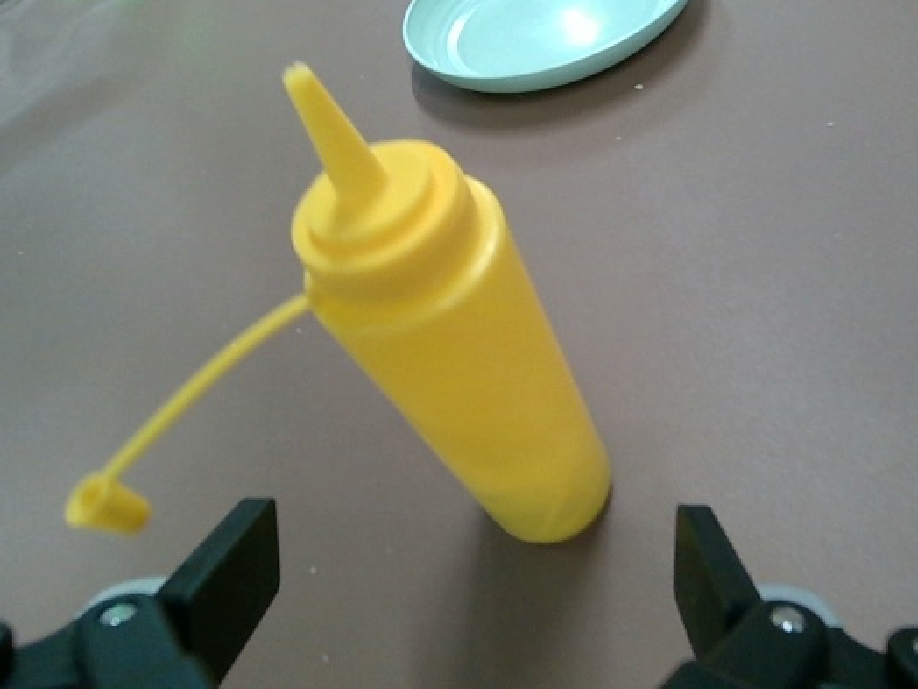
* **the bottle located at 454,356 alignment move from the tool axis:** left by 5 millimetres, up by 43 millimetres
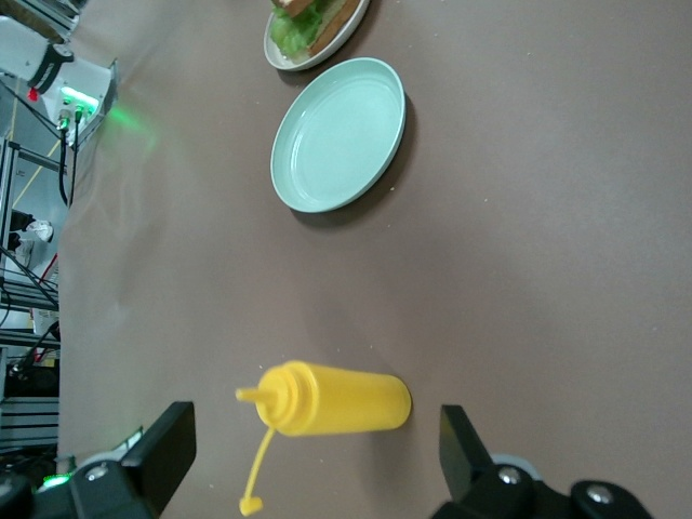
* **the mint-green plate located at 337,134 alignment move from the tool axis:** right by 1 millimetre, up by 174 millimetres
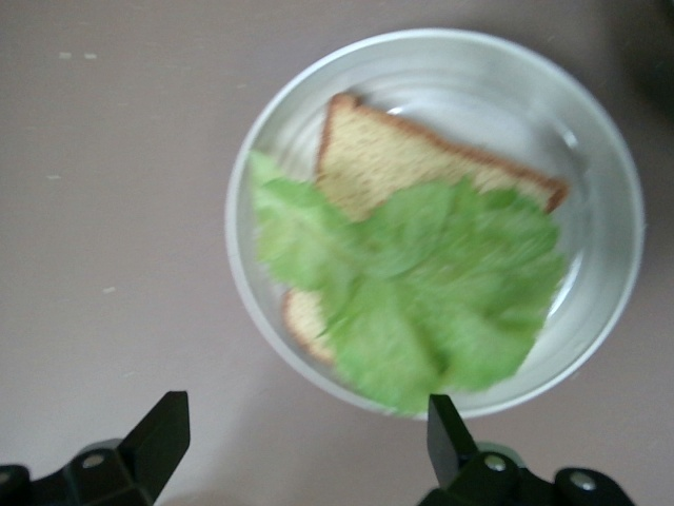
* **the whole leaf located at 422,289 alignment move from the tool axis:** right by 53 millimetres, up by 38 millimetres
